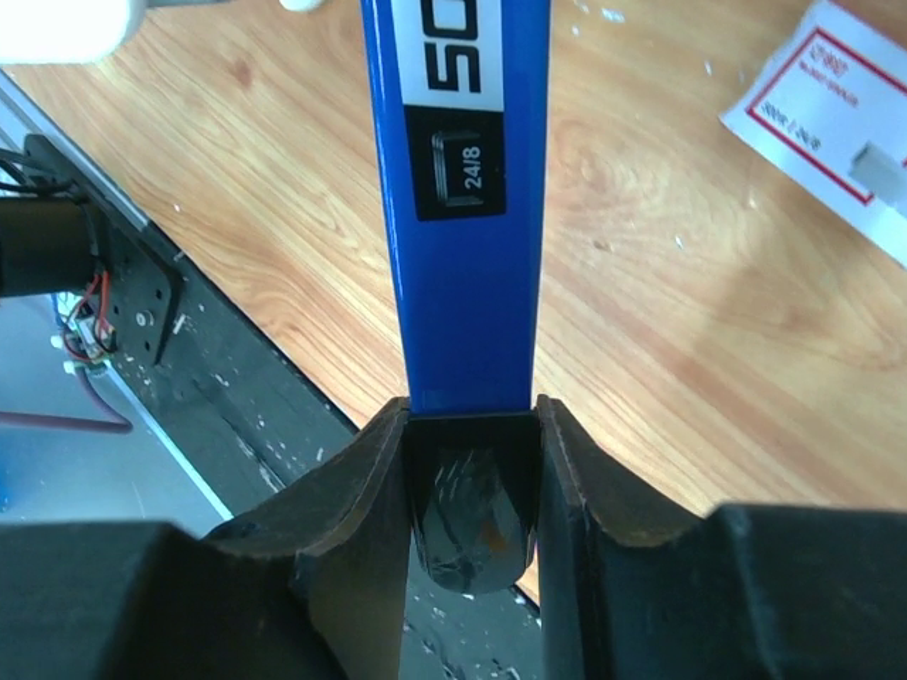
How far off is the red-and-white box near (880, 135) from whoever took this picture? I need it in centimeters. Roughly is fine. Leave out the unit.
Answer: 16
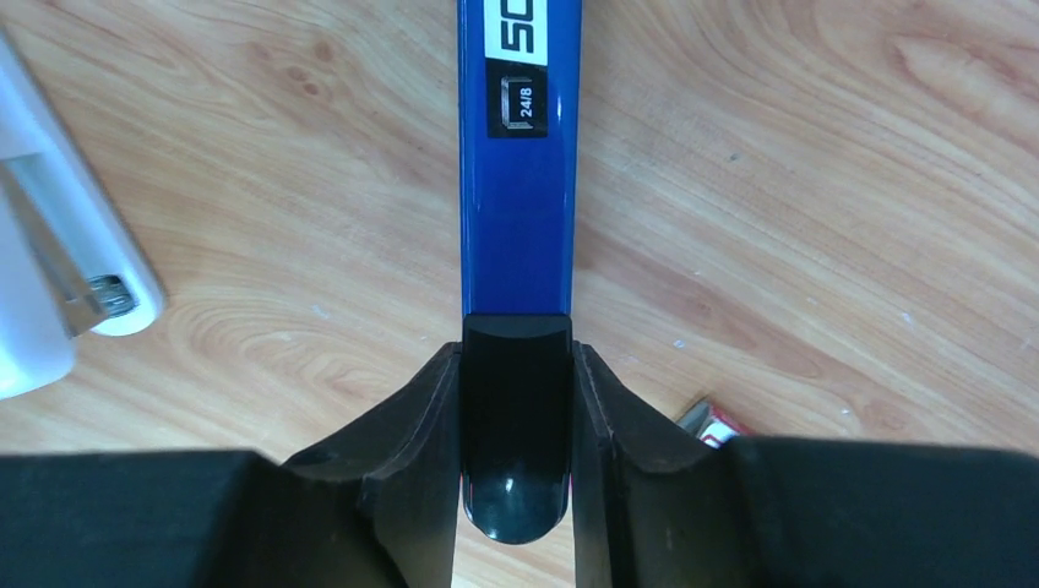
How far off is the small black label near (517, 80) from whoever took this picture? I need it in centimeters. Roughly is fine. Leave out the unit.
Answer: 11
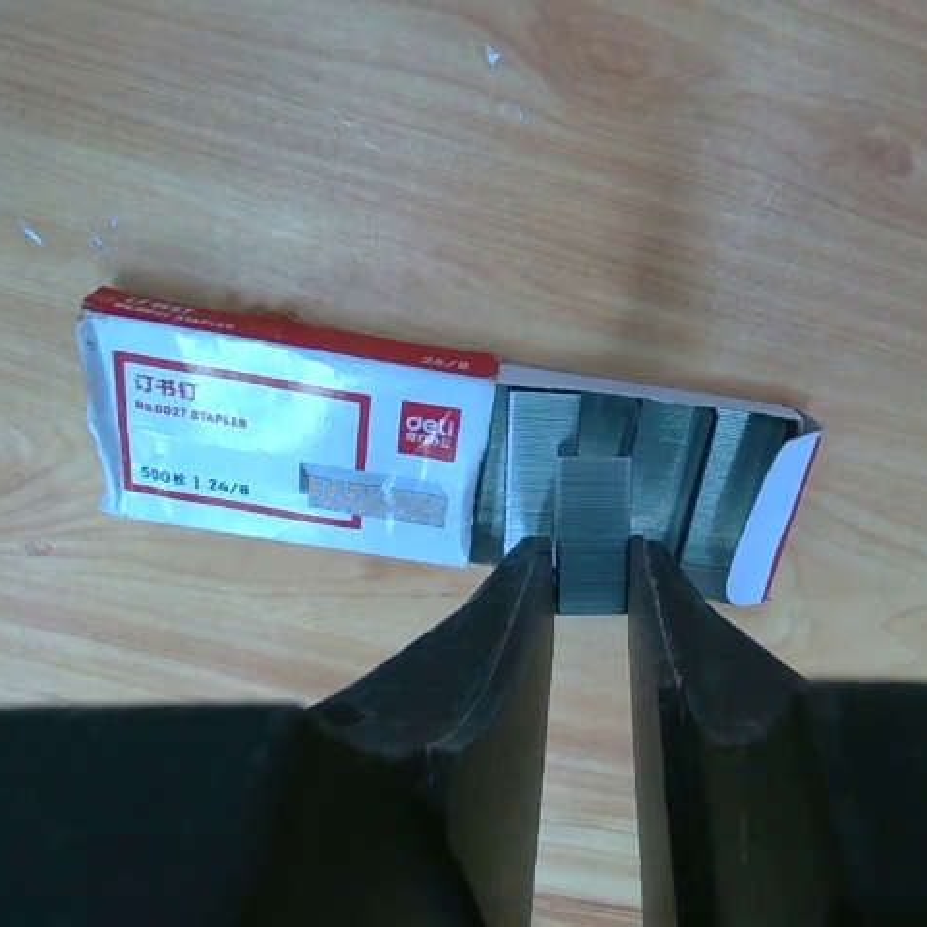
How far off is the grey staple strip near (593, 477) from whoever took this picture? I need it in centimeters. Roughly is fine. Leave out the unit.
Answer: 15
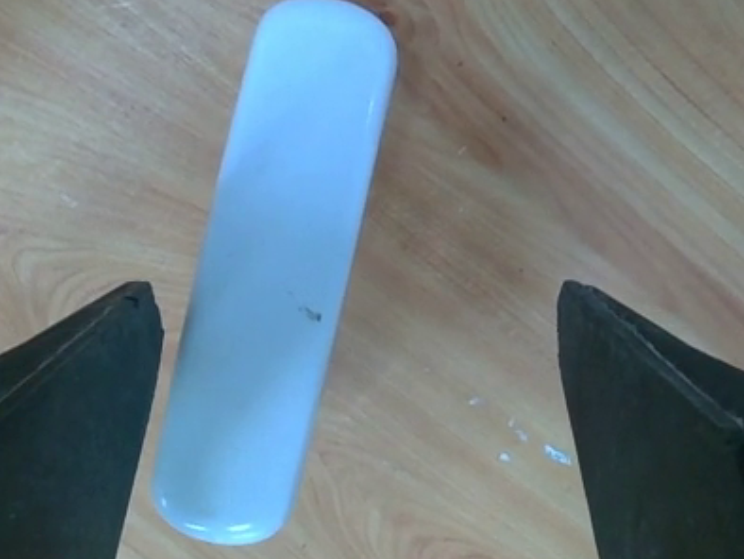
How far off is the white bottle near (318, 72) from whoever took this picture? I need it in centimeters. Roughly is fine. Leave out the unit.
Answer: 15
